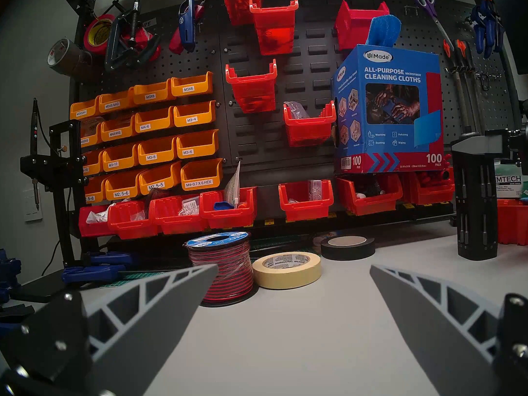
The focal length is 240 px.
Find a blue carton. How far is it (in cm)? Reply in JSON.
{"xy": [387, 94], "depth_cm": 41.6}
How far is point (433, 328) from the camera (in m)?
0.07
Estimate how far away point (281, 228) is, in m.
0.66
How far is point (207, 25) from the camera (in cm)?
59.4
